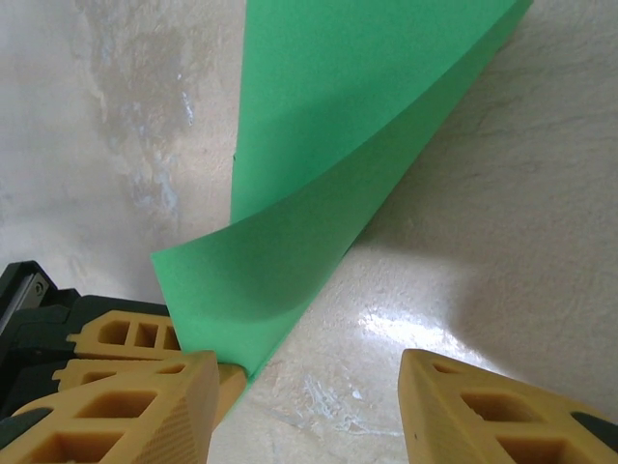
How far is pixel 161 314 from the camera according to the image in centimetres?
15.8

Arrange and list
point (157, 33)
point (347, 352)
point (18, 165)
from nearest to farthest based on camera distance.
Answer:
point (347, 352)
point (157, 33)
point (18, 165)

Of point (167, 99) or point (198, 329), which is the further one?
point (167, 99)

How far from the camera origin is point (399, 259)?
0.105 meters

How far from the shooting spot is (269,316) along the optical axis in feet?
0.372

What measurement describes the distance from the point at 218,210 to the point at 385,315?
0.252ft

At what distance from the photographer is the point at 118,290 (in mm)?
235

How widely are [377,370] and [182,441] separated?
67 millimetres

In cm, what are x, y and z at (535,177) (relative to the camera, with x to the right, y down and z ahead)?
(4.8, -1.1, 7.9)

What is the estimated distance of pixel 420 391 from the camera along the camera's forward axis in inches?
3.07

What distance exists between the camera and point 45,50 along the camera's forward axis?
0.697ft

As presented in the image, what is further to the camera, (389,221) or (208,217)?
(208,217)

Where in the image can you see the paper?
[328,145]

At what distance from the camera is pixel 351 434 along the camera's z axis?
13.5 centimetres

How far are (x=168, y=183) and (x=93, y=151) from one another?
7.2 centimetres

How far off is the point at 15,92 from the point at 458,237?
30.5 cm

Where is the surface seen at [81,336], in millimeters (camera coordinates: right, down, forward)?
(-83, 40, 140)

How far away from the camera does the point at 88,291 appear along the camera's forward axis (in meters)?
0.269
